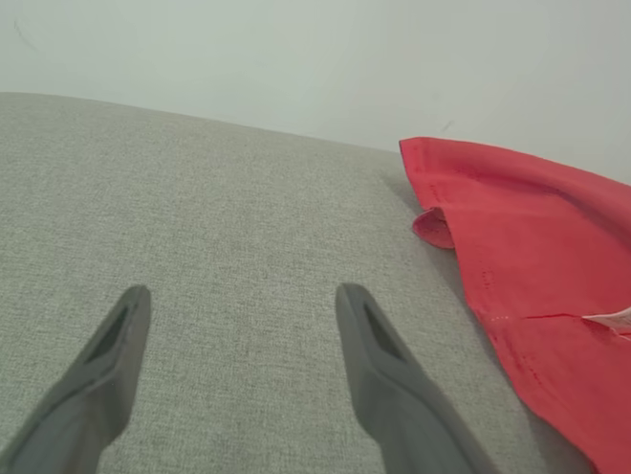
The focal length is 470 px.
Q: Which object has the greater depth, the surface at (278, 142) or the surface at (424, 252)?
A: Comparing how far the surface at (278, 142) and the surface at (424, 252) are from the camera, the farther is the surface at (278, 142).
Q: Which object has the greater depth, the surface at (531, 99) or the surface at (626, 378)?
A: Comparing how far the surface at (531, 99) and the surface at (626, 378) are from the camera, the farther is the surface at (531, 99).
Q: Which object has the greater depth, the surface at (135, 146) or the surface at (200, 458)?
A: Comparing how far the surface at (135, 146) and the surface at (200, 458) are from the camera, the farther is the surface at (135, 146).
Q: What's the camera depth reading for the surface at (372, 373)?
A: The distance from the camera to the surface at (372, 373) comes out to 82 millimeters.
Q: Based on this photo, what's the distance between the surface at (424, 252) and the surface at (626, 378)?
A: Between the surface at (424, 252) and the surface at (626, 378), the distance is 126 millimeters.
Q: How much distance lies between the surface at (200, 458) and the surface at (372, 373), point to point?
A: As the crow flies, the surface at (200, 458) to the surface at (372, 373) is 122 millimeters.
